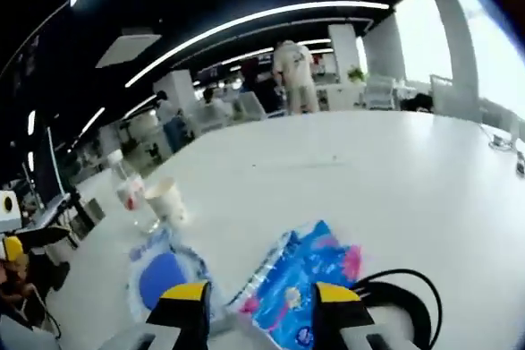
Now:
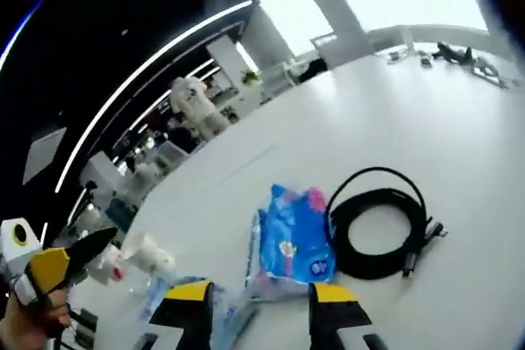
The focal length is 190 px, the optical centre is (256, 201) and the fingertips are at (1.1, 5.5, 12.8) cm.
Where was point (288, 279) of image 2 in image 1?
[269, 337]
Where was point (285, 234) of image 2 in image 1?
[300, 280]
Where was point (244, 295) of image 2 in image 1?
[228, 308]
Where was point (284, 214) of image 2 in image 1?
[313, 258]
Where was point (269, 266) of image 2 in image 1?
[262, 310]
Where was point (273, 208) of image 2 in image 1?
[306, 244]
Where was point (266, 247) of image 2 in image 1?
[274, 285]
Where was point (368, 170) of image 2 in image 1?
[412, 273]
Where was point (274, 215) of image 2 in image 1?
[302, 253]
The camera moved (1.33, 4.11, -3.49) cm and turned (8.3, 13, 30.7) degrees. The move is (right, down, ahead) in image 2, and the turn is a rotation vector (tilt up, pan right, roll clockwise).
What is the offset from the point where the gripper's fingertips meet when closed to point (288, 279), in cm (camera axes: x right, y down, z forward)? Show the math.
Match in image 1: (269, 337)
Lens distortion: too large to triangulate
Depth by eye ≈ 14.1 cm
Right of the camera ≈ 2.5 cm
Down from the camera ≈ 6.2 cm
From the fingertips = (right, down, depth) - fingertips = (2.5, 6.2, 14.1) - (1.1, 5.5, 12.8) = (1.4, 0.7, 1.3) cm
Between the fingers? maybe
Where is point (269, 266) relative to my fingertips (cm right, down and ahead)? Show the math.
Match in image 1: (262, 310)
Lens distortion: too large to triangulate
Depth by eye ≈ 15.8 cm
Right of the camera ≈ 1.1 cm
Down from the camera ≈ 5.6 cm
From the fingertips = (right, down, depth) - fingertips = (1.1, 5.6, 15.8) - (1.1, 5.5, 12.8) = (0.0, 0.1, 3.0) cm
Between the fingers? no
